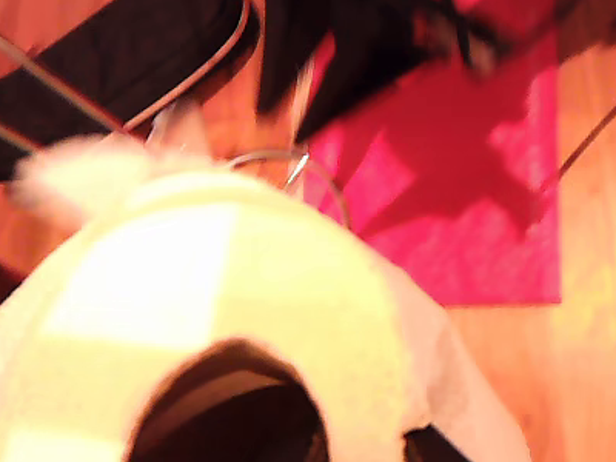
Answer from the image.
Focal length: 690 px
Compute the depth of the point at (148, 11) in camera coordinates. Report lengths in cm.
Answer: 50.1
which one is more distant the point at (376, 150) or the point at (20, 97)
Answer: point at (20, 97)
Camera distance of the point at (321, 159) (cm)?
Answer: 45.1
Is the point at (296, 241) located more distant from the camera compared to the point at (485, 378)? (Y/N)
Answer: N
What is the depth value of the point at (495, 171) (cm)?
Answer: 39.8
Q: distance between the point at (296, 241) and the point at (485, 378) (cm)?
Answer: 27.0
